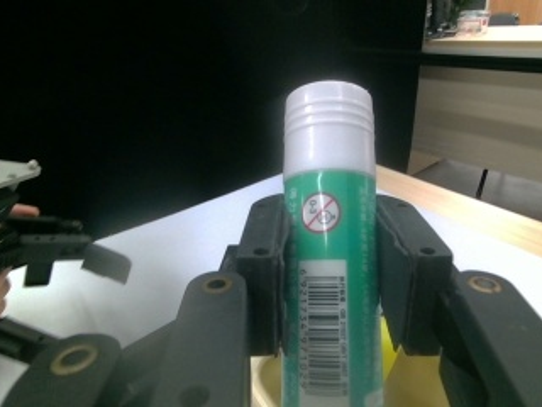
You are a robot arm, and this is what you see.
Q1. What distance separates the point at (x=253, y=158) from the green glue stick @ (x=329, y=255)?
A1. 970mm

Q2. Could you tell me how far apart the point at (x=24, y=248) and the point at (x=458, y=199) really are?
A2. 500mm

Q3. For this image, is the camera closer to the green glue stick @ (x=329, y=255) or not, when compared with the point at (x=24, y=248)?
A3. yes

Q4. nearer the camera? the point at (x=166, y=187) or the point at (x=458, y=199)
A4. the point at (x=458, y=199)

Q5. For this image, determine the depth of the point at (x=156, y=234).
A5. 494mm

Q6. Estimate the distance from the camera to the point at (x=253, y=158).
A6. 1036mm

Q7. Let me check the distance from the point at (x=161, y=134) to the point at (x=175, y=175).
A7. 104mm

